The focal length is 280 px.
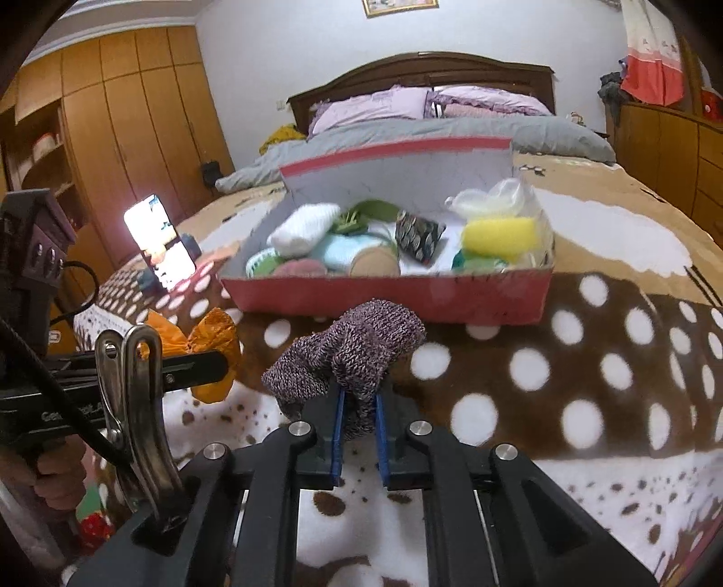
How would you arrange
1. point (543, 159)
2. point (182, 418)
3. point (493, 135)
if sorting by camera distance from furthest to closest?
point (493, 135) > point (543, 159) > point (182, 418)

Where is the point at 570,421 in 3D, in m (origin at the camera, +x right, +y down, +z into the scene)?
(0.112, 0.063, 0.109)

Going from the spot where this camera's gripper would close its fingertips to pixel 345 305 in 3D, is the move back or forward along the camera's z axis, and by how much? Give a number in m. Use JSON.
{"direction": "forward", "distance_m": 0.079}

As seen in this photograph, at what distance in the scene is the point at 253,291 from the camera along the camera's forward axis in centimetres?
23.0

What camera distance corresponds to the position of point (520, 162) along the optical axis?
0.559m

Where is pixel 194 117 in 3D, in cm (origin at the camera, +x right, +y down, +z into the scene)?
(-157.8, -175.0, 181.8)

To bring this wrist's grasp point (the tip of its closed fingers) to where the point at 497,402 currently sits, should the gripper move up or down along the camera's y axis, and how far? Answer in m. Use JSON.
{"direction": "down", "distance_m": 0.019}

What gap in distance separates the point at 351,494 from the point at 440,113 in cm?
162.2

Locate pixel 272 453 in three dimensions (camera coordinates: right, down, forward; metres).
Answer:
(-0.025, 0.041, 0.065)

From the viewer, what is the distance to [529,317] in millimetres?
165

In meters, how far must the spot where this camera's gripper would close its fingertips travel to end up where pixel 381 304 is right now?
0.038

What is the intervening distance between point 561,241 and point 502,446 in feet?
0.775

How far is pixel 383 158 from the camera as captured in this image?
0.270m

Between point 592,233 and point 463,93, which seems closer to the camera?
point 592,233

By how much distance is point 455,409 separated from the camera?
14.2 cm

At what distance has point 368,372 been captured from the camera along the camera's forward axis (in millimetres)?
103

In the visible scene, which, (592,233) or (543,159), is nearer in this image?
(592,233)

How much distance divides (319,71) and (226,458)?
2.530 metres

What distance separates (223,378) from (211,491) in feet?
0.363

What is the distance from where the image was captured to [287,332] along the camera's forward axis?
22.8 cm

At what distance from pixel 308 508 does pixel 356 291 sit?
0.141m

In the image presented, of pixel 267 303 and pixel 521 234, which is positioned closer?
pixel 521 234

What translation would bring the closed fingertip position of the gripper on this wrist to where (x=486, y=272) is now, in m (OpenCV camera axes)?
(0.070, -0.055, 0.020)

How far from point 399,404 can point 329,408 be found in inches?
0.96

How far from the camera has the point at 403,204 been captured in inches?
12.15

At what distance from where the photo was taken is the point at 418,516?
10.5 centimetres

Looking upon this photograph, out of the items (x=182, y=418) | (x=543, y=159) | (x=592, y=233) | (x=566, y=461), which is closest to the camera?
(x=566, y=461)
